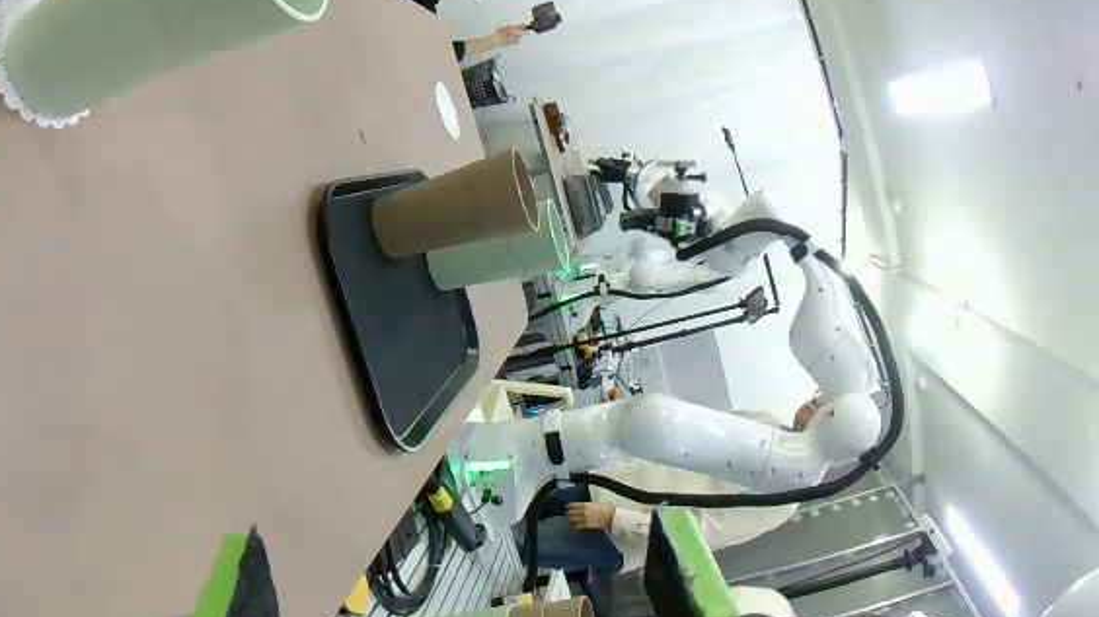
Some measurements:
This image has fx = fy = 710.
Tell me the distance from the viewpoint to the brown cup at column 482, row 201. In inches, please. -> 26.3 in
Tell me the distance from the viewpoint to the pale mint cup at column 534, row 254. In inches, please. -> 31.4 in
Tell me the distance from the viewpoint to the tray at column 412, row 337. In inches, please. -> 29.0 in
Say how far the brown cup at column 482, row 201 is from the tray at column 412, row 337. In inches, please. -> 6.6 in
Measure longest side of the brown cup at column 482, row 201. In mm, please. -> 161 mm
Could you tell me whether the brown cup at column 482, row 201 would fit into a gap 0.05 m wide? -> no
